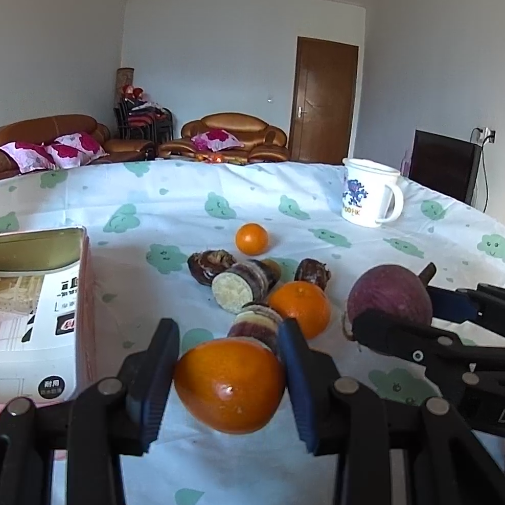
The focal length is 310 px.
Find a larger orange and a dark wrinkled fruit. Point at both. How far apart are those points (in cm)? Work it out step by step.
Larger orange: pixel (230, 384), depth ≈ 9.1 cm
Dark wrinkled fruit: pixel (312, 270), depth ≈ 25.6 cm
Offset in the image plane ≈ 7.4 cm
Depth offset = 25.6 - 9.1 = 16.5 cm
Straight-line distance = √(offset in the image plane² + depth offset²) = √(7.4² + 16.5²) = 18.1 cm
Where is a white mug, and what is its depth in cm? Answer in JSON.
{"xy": [371, 185], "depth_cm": 43.7}
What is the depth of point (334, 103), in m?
3.913
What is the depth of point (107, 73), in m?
3.740
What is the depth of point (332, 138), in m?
4.108
